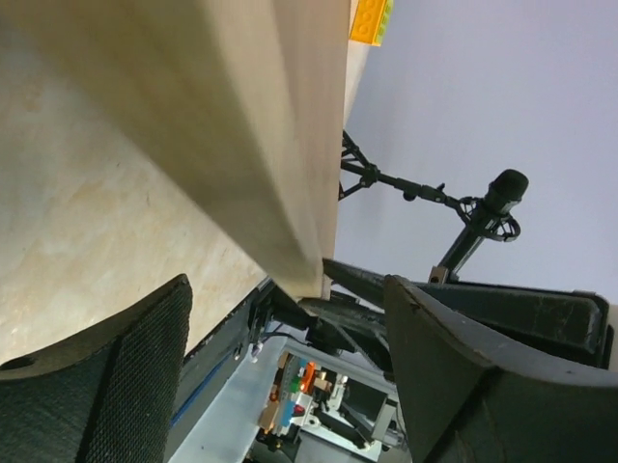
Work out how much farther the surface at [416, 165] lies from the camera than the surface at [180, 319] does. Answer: About 28.0 in
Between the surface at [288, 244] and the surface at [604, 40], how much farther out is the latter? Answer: About 22.3 in
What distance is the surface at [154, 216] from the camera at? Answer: About 9.3 in
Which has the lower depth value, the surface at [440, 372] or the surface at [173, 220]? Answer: The surface at [440, 372]
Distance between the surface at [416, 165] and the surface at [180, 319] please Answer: About 30.3 in
